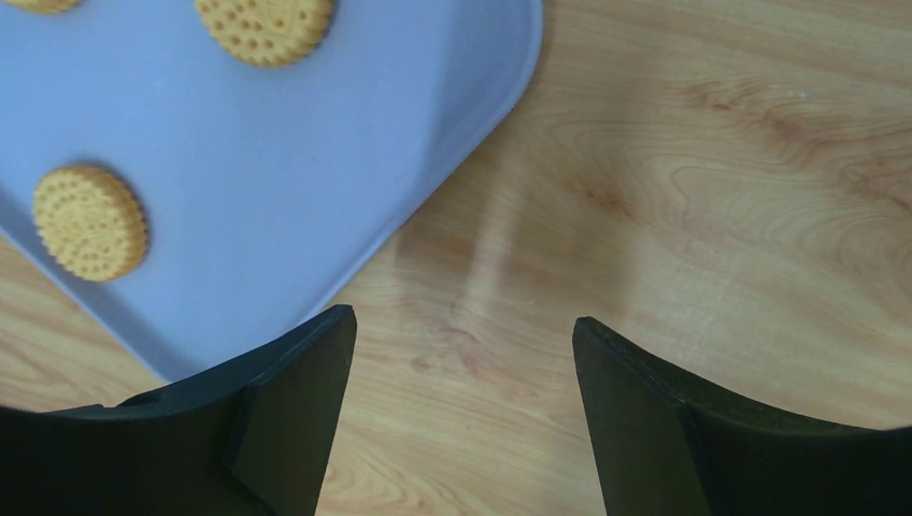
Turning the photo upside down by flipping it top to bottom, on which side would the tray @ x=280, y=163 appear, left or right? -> left
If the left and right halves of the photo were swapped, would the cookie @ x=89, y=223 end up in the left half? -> no
